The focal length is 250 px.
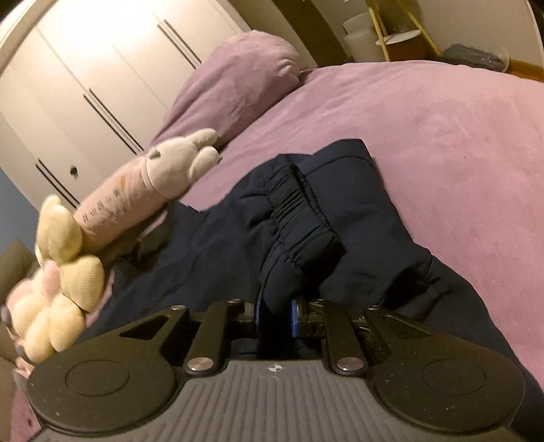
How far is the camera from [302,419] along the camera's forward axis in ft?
0.13

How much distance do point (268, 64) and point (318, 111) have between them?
302 mm

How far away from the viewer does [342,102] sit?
0.37m

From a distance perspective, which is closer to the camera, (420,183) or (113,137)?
(420,183)

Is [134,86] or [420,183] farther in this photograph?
[134,86]

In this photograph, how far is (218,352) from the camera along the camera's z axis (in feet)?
0.20

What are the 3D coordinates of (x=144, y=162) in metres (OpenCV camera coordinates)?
(-0.316, -0.164, 0.536)

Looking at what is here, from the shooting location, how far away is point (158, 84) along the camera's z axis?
61.35 inches

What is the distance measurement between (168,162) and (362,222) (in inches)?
19.89

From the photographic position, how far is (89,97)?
4.595 ft

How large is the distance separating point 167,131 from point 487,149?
74.3 centimetres

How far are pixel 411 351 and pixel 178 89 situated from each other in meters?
2.08

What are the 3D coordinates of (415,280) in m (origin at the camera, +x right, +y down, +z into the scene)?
(0.066, 0.024, 0.105)

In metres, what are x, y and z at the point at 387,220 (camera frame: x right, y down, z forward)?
(0.063, -0.006, 0.134)

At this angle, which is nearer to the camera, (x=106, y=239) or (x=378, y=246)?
(x=378, y=246)

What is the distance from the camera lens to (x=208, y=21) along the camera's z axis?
4.545 feet

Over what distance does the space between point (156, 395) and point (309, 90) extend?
2.005 feet

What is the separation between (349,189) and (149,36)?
2118 millimetres

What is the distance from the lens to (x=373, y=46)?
4.892 feet

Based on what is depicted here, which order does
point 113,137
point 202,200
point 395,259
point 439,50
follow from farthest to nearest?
1. point 113,137
2. point 439,50
3. point 202,200
4. point 395,259

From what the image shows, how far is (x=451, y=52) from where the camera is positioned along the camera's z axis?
107.0 cm

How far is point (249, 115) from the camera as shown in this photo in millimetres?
610

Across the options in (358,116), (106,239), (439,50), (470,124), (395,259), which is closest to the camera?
(395,259)
